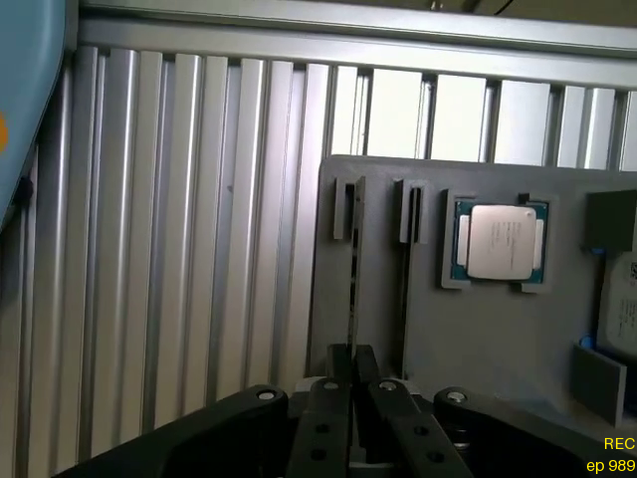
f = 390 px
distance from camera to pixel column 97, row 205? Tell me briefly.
Depth: 0.243m.
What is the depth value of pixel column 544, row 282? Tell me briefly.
Its depth is about 0.226m.
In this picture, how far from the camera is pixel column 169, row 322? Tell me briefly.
The camera is 0.246m from pixel column 169, row 322.
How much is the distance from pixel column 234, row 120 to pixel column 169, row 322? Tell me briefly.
About 0.133m apart.
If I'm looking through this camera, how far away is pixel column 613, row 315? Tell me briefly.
Pixel column 613, row 315 sits about 0.221m away.
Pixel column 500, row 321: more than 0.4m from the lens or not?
no
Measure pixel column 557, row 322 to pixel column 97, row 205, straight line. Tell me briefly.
Just about 0.295m.
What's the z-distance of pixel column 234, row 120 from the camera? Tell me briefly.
Roughly 0.244m.
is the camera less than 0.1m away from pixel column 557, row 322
no
